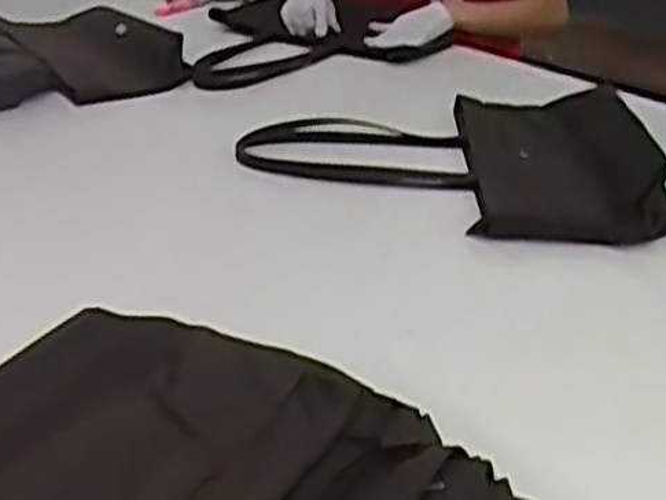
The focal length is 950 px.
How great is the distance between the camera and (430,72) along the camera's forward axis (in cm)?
167.6

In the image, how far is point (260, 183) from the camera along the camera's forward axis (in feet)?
3.999

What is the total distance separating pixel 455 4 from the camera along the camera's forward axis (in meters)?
1.789

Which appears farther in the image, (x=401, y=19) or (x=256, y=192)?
(x=401, y=19)

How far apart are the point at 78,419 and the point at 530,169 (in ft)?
2.148

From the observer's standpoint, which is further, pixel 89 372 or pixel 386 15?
pixel 386 15

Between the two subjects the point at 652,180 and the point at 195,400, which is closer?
the point at 195,400

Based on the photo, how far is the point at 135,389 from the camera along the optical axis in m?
0.623

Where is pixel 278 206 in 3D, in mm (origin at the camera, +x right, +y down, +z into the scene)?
(-70, -55, 1214)

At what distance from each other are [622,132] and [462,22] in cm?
78.2

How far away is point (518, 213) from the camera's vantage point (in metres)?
0.993

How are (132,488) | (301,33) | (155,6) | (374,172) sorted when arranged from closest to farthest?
(132,488) → (374,172) → (301,33) → (155,6)

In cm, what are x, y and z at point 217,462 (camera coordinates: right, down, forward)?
(-6.9, 12.7, 56.9)

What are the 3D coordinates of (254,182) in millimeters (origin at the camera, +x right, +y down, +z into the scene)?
(-101, -87, 1220)

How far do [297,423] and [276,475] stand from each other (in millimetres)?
44

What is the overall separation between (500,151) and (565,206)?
0.166 m

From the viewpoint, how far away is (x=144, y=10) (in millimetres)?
2014

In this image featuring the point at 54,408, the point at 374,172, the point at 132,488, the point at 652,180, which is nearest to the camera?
the point at 132,488

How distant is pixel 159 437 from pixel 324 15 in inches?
49.48

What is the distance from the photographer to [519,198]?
1022 mm

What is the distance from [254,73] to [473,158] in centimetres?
54.2

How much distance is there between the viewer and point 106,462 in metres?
0.560

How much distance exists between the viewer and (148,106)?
1.383m
